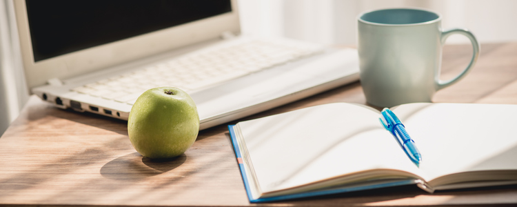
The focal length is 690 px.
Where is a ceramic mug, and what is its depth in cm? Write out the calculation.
Position in the image: (404, 55)
Endpoints: (360, 69), (472, 34)
Size in pixels = sqrt((472 - 360)^2 + (69 - 34)^2) = 117 px
Real size ≈ 12.0 cm
Depth = focal length * real size / size in pixels = 690 * 12.0 / 117 = 70.8 cm
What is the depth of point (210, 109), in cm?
69.1
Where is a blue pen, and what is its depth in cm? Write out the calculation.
Position in the image: (400, 135)
Endpoints: (382, 109), (419, 165)
Size in pixels = sqrt((419 - 382)^2 + (165 - 109)^2) = 67 px
Real size ≈ 6.0 cm
Depth = focal length * real size / size in pixels = 690 * 6.0 / 67 = 61.8 cm
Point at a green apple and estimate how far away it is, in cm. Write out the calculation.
Position in the image: (163, 123)
Endpoints: (138, 152), (187, 94)
Size in pixels = sqrt((187 - 138)^2 + (152 - 94)^2) = 76 px
Real size ≈ 6.7 cm
Depth = focal length * real size / size in pixels = 690 * 6.7 / 76 = 60.8 cm
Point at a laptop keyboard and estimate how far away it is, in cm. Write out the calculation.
Position in the image: (200, 68)
Endpoints: (72, 89), (320, 47)
Size in pixels = sqrt((320 - 72)^2 + (89 - 47)^2) = 252 px
Real size ≈ 30.0 cm
Depth = focal length * real size / size in pixels = 690 * 30.0 / 252 = 82.1 cm
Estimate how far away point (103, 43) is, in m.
0.825
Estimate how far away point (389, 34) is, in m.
0.688
